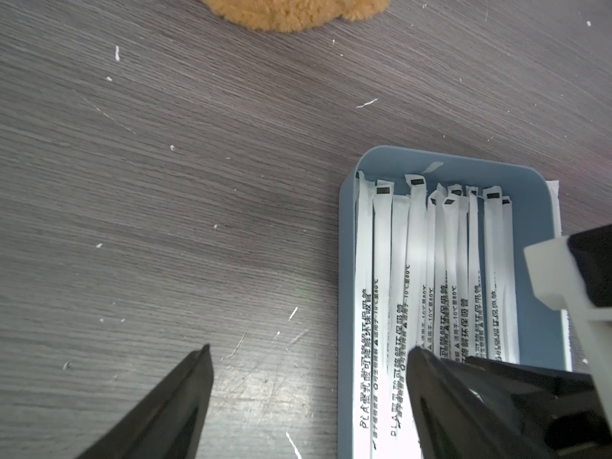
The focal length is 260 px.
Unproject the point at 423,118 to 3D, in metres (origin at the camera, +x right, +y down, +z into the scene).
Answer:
(0.111, -0.098, 0.242)

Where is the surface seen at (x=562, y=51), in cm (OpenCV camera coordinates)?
(31.8, -20.7, 31.6)

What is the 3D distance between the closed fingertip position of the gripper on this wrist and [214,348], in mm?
101

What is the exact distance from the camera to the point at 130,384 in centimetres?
15.7

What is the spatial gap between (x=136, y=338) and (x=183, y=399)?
0.108 m

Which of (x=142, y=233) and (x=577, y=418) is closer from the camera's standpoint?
(x=577, y=418)

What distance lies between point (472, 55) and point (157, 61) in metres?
0.302

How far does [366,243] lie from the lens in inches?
7.93

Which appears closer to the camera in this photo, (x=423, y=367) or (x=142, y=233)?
(x=423, y=367)

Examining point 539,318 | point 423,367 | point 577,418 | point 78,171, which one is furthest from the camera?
point 539,318

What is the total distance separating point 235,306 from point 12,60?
198 millimetres

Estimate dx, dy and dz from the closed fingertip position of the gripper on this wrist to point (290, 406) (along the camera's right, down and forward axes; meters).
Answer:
(-0.010, 0.070, 0.089)

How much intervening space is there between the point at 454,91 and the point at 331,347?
25.8cm

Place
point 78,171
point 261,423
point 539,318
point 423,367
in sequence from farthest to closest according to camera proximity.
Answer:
point 539,318, point 261,423, point 78,171, point 423,367

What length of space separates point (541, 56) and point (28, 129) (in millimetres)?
493

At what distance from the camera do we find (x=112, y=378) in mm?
155

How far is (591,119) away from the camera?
12.62 inches

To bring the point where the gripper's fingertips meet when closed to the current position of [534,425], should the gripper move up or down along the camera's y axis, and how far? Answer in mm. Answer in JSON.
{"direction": "down", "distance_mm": 31}

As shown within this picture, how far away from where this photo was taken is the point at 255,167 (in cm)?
19.0

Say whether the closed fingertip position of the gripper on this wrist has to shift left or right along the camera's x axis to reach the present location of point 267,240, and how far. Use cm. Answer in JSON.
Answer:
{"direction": "left", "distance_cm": 2.7}

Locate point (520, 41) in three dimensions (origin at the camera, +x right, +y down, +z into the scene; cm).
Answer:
(24.7, -20.3, 29.3)

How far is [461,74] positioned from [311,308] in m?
0.266

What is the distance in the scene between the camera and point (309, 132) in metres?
0.206

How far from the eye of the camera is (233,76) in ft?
0.625

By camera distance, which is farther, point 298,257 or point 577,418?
point 298,257

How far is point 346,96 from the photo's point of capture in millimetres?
219

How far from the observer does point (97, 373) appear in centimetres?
15.3
